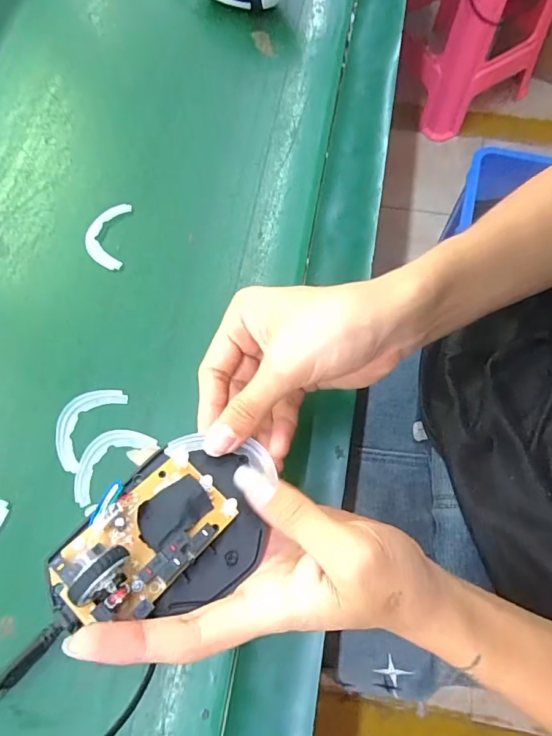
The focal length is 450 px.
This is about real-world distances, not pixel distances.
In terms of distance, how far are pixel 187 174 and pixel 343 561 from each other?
33.9 centimetres

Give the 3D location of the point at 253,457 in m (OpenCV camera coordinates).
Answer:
(-0.012, 0.049, 0.244)

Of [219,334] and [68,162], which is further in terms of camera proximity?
[68,162]

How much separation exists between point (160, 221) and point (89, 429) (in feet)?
0.594

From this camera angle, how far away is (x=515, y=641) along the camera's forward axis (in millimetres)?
228

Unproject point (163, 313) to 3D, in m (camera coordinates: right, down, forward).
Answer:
(-0.090, -0.043, 0.356)

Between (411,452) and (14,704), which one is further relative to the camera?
(411,452)

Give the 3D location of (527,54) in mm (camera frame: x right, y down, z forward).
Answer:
(691, -860, 1256)

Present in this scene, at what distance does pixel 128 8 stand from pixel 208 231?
31.5 centimetres

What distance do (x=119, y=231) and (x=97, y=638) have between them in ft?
1.011

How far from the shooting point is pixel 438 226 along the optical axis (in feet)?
4.186

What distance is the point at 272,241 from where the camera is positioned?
1.233ft

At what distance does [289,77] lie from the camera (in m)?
0.441

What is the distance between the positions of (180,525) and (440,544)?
19.7 cm

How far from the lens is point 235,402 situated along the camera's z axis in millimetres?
239

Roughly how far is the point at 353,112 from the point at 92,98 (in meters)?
0.244

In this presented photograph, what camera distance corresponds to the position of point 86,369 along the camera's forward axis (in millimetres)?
337

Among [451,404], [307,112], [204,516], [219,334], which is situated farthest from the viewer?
[307,112]

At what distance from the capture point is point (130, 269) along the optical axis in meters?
0.368

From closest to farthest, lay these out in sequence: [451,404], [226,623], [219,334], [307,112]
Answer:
[226,623] < [219,334] < [451,404] < [307,112]

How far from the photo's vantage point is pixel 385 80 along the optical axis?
42.2 centimetres

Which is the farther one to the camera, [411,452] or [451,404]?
[411,452]

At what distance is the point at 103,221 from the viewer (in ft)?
1.246
